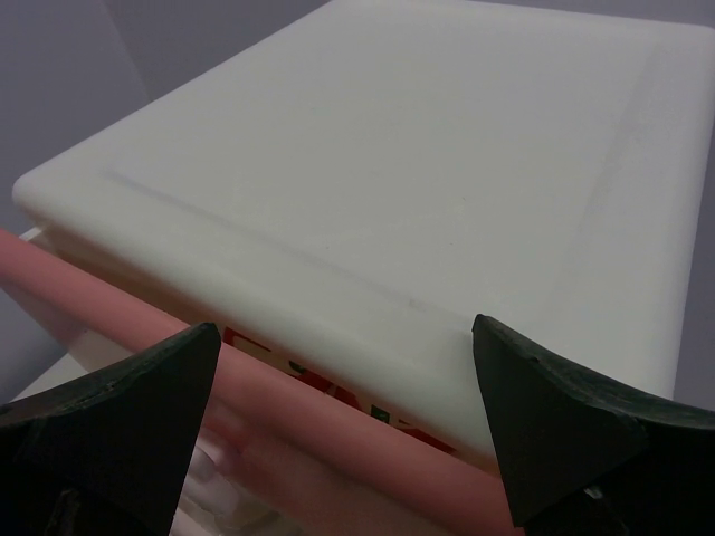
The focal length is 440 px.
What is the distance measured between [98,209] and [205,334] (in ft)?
0.369

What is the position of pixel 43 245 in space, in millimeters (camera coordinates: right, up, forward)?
(-161, 13, 222)

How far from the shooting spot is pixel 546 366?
0.097 m

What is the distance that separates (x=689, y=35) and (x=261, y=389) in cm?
33.4

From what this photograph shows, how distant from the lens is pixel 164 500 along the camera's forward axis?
10.8 cm

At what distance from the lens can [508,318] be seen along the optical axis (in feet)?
0.502

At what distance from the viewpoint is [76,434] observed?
0.246 feet

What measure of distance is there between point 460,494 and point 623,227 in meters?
0.125

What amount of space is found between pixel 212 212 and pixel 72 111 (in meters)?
0.618

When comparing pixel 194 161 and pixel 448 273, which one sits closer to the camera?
pixel 448 273

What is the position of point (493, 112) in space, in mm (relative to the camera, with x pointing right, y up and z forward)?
(72, 85, 236)

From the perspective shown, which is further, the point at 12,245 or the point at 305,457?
the point at 12,245

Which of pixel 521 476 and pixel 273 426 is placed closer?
pixel 521 476

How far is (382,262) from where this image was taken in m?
0.172

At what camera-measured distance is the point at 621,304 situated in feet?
0.500

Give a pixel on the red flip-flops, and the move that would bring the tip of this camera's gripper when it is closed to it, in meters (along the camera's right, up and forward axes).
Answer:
[318,383], offset (-0.009, -0.020, 0.004)

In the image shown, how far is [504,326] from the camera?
0.129 metres

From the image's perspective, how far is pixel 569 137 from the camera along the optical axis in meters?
0.216
